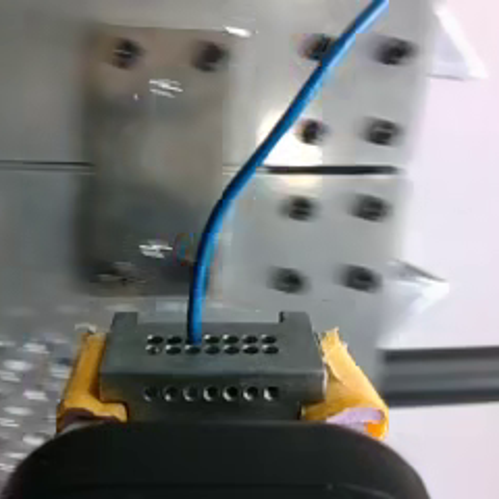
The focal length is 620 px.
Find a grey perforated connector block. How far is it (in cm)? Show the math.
Pixel: (244, 377)
Opposite edges: (102, 365), (323, 365)
Size in the image = 323 - 102 = 221 px
Physical size ≈ 4.1 cm
Depth = focal length · physical size / size in the image = 620 · 4.1 / 221 = 11.5 cm
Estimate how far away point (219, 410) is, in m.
0.116
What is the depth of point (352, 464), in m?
0.078
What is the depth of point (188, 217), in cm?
23.7
